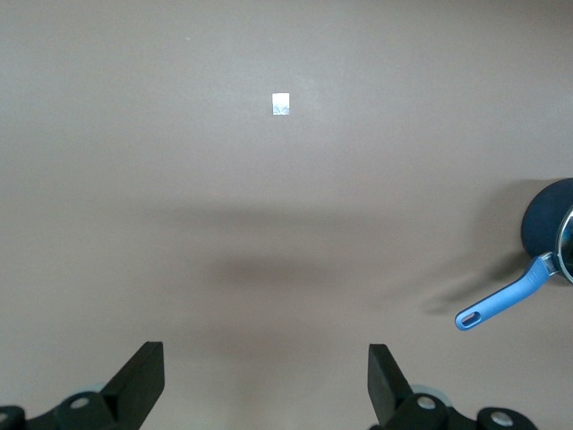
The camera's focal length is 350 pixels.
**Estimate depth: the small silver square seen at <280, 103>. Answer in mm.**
512 mm.

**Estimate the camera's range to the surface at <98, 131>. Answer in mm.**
513 mm.

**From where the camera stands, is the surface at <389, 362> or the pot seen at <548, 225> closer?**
The surface at <389, 362>.

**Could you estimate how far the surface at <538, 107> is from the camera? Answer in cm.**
52.5 cm.

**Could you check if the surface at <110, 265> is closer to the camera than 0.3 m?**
No.

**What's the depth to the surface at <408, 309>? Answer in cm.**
58.9 cm.

